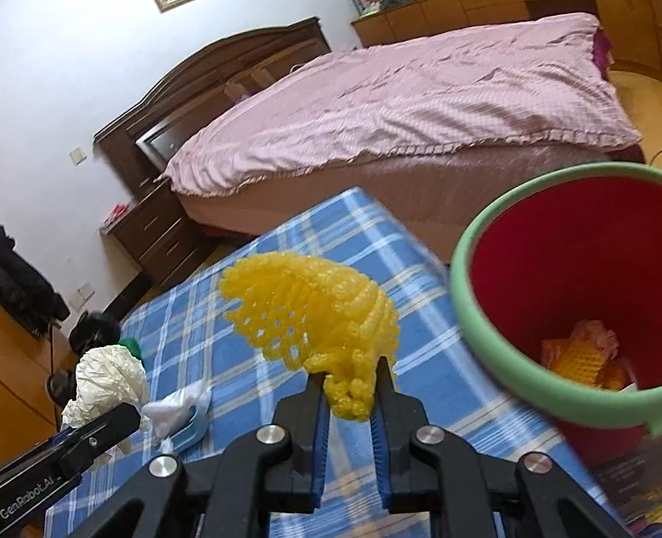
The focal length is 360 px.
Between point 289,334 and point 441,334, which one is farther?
point 441,334

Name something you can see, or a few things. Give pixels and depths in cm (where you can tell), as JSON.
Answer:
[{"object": "yellow foam net", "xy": [314, 319]}, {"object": "red bin", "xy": [600, 397], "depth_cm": 14.1}]

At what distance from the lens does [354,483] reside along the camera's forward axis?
0.640 ft

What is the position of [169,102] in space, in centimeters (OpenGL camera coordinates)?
(-104.8, 107.2, -194.3)

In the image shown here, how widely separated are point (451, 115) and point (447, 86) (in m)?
0.301

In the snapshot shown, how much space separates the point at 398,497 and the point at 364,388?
0.036 metres

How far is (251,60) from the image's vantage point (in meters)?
2.276

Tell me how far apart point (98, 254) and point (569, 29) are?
105.92 inches

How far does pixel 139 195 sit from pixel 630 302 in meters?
2.212

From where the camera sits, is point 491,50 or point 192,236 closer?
point 491,50

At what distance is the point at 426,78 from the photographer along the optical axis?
1081 millimetres

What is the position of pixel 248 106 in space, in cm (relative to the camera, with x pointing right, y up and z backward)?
(-51.0, 98.7, -196.6)

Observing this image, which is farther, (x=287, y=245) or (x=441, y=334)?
(x=287, y=245)

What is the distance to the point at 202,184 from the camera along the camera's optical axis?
1536mm

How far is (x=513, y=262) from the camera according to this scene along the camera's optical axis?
0.317 metres

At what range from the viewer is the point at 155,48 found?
181.7cm

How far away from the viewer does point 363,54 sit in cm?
219.5

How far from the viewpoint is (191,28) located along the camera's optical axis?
76.45 inches
